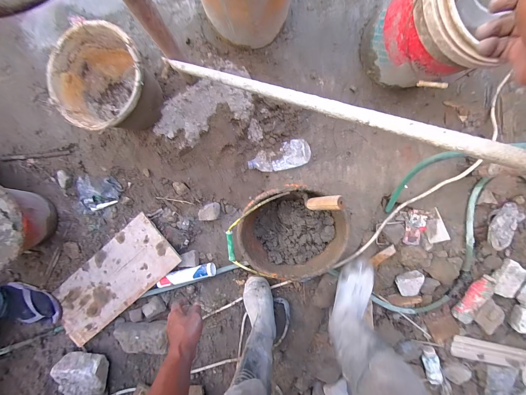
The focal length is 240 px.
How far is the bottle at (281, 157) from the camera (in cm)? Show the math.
Edge pixels: (248, 168), (310, 147)
True size ≈ 22.7 cm
Size in the image = √((310 − 248)² + (168 − 147)²) = 65 px
Distance from the camera = focal length × true size ÷ size in the image = 240 × 22.7 ÷ 65 = 83.8 cm
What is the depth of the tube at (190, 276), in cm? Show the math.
Edge pixels: (157, 283), (216, 268)
True size ≈ 22.5 cm
Size in the image = √((216 − 157)² + (283 − 268)²) = 61 px
Distance from the camera = focal length × true size ÷ size in the image = 240 × 22.5 ÷ 61 = 88.5 cm
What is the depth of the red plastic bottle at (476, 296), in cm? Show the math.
Edge pixels: (492, 277), (457, 320)
True size ≈ 19.6 cm
Size in the image = √((492 − 457)² + (320 − 277)²) = 55 px
Distance from the camera = focal length × true size ÷ size in the image = 240 × 19.6 ÷ 55 = 85.5 cm
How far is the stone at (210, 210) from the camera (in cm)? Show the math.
Edge pixels: (198, 212), (220, 212)
True size ≈ 8.1 cm
Size in the image = 220 − 198 = 22 px
Distance from the camera = focal length × true size ÷ size in the image = 240 × 8.1 ÷ 22 = 88.4 cm
